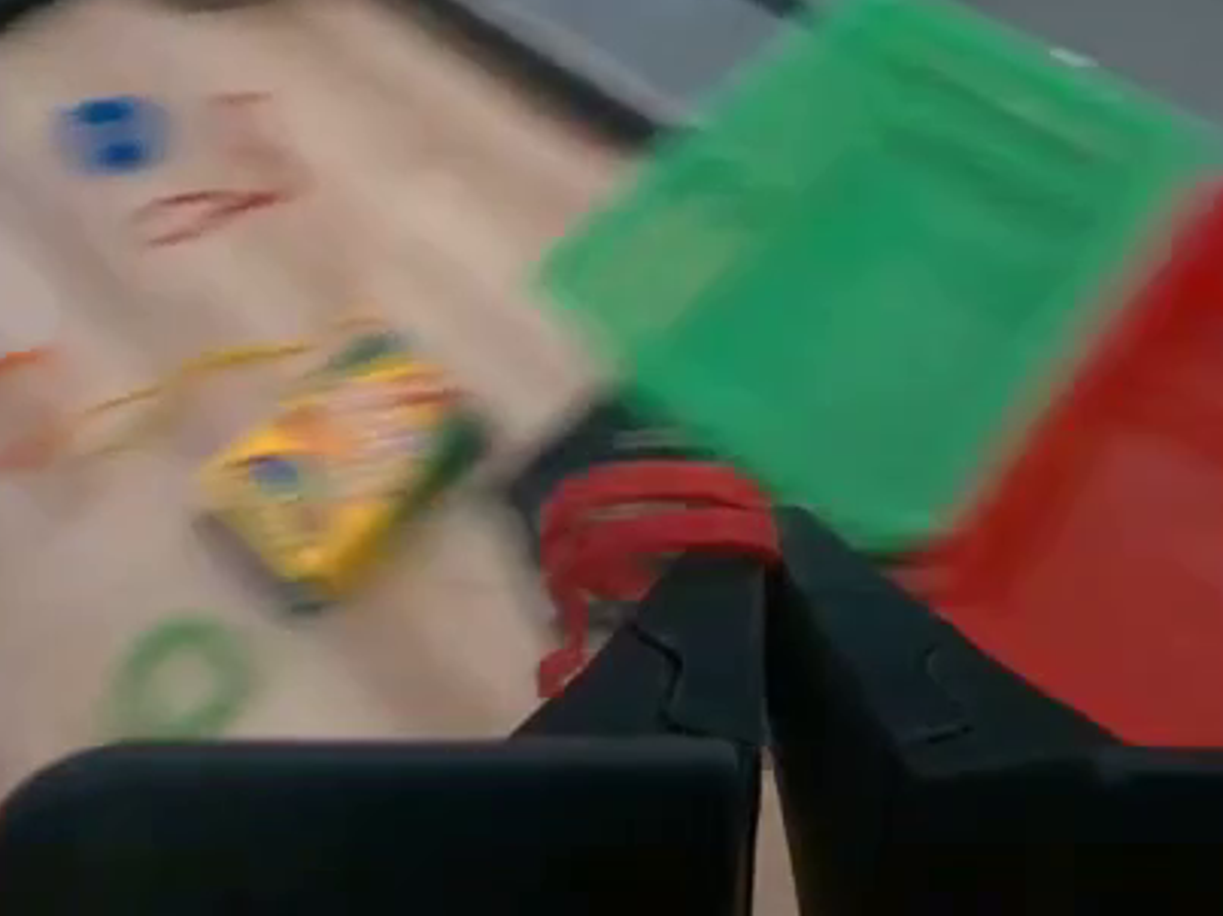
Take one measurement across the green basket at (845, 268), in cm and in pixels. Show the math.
Real size ~ 11.5 cm
Opposite edges: (717, 107), (1065, 367)
Size in the image = sqrt((1065 - 717)**2 + (367 - 107)**2) = 434 px
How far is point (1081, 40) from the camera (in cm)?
178.7
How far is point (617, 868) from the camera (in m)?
0.04
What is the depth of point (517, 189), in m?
0.52
